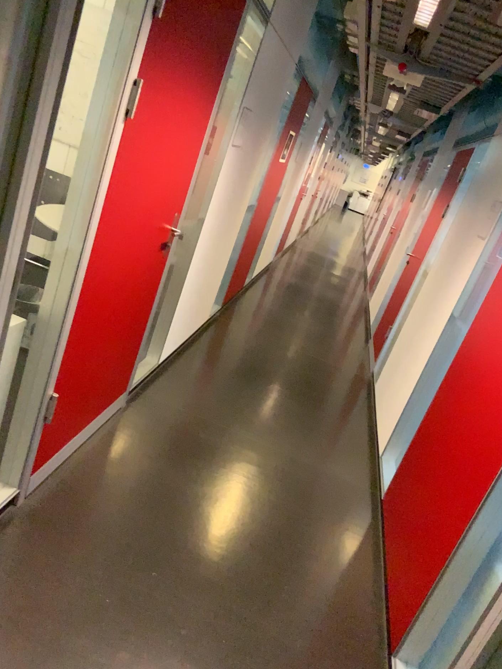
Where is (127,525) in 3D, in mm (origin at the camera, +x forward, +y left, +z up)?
(2290, 495, -768)

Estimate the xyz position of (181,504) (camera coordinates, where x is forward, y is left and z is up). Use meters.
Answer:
(2.54, 0.31, -0.76)

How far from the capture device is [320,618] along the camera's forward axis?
7.22 feet

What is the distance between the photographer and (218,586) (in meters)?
2.16

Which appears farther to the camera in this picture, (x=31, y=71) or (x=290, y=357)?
(x=290, y=357)

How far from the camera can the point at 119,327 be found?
8.72ft

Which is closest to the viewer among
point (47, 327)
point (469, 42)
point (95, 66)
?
point (95, 66)

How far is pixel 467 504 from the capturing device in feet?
6.23

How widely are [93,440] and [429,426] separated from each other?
1590mm

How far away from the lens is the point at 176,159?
2.43m

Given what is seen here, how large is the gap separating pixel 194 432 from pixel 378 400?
1549mm

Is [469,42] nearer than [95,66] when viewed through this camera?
No

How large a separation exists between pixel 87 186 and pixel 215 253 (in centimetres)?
241

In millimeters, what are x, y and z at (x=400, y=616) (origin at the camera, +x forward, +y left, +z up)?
(2076, -542, -1023)

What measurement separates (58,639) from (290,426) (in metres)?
2.11

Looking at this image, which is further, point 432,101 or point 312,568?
point 432,101

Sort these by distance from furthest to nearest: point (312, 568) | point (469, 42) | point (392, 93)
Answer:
point (392, 93), point (469, 42), point (312, 568)

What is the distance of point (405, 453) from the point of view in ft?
9.10

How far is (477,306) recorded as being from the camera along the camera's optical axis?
8.55 feet

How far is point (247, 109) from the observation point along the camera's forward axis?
340 centimetres

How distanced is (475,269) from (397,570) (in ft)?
4.98

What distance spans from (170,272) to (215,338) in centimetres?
145

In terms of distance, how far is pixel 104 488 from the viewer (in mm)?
2447
